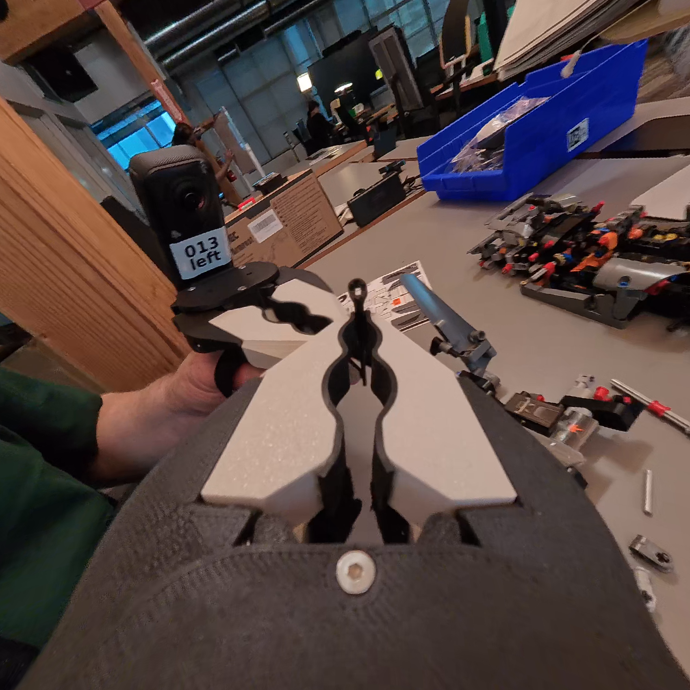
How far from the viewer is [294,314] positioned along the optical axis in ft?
0.672

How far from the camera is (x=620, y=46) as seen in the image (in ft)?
1.563

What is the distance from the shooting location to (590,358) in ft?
0.781

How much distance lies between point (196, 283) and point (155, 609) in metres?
0.225

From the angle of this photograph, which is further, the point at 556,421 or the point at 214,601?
the point at 556,421

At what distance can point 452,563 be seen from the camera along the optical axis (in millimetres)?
49

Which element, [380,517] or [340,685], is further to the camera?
[380,517]

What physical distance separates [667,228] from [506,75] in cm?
24.2

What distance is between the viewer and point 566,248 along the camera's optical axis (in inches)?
11.80

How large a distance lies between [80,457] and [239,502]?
0.364 metres

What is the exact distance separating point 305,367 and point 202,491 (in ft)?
0.140

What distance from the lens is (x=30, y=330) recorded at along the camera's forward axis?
554 mm

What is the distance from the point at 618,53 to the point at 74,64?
6727 mm

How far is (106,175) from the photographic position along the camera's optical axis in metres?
4.553

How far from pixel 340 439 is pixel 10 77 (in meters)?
5.808

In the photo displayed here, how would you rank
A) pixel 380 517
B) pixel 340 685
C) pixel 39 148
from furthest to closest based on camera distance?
pixel 39 148 → pixel 380 517 → pixel 340 685

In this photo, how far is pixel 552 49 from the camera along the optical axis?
1.012 feet

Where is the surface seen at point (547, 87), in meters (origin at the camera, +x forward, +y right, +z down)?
(0.591, 0.379, -0.477)

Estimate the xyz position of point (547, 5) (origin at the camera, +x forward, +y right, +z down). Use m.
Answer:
(0.304, 0.195, -0.324)

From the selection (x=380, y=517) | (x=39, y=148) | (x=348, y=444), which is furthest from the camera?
(x=39, y=148)

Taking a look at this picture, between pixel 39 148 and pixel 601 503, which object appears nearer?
pixel 601 503

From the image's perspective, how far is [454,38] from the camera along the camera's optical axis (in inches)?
97.51

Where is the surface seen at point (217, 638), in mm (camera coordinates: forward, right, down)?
(43, -16, 38)
